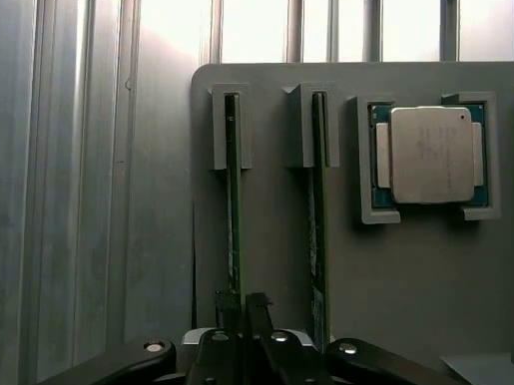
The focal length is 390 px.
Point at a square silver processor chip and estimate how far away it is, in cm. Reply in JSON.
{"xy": [430, 137], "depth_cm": 17.2}
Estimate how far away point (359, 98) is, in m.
0.18
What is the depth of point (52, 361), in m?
0.18
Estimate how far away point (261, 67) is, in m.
0.18
